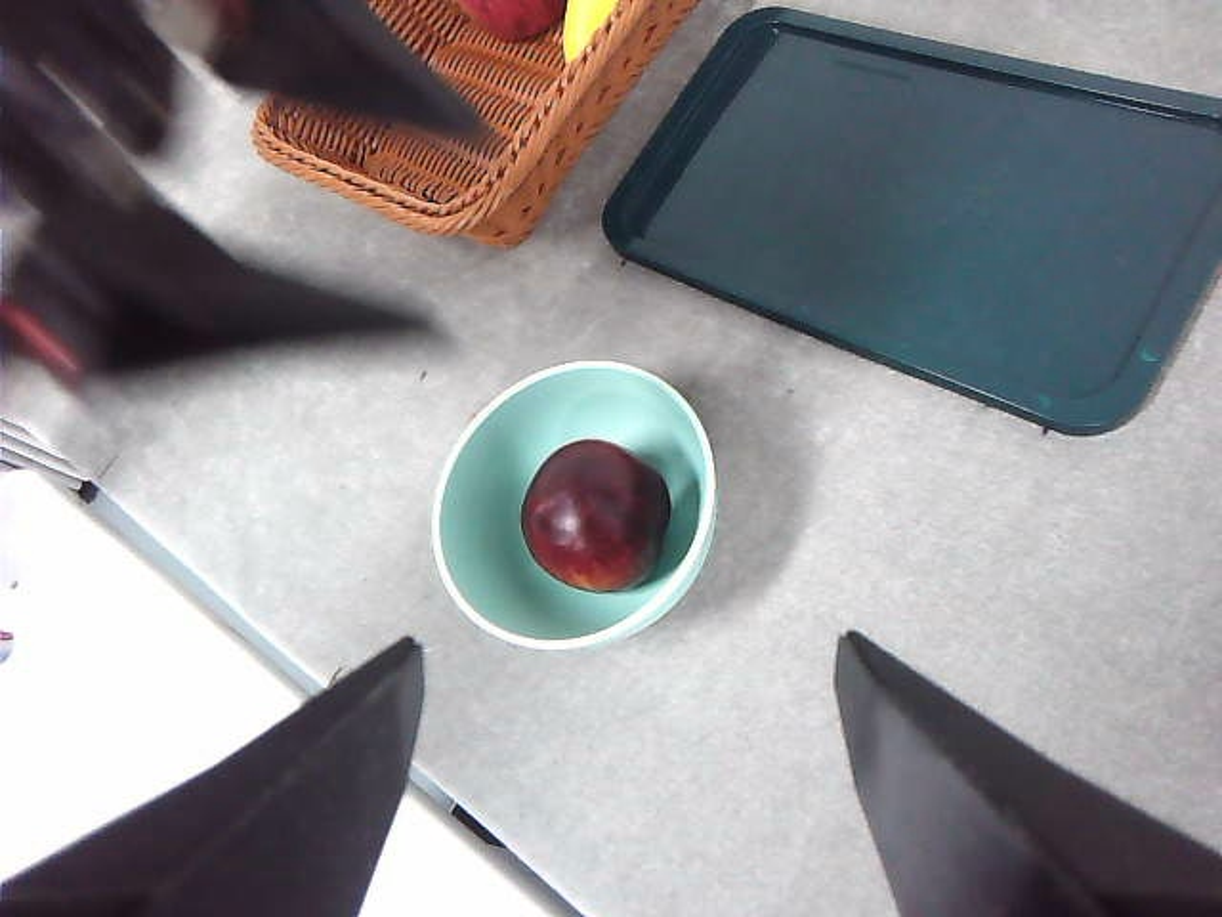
Distance (the tray @ (x=936, y=213), the plum @ (x=596, y=512)): 8 inches.
camera range to the plum: 13 inches.
the plum width: 2 inches.
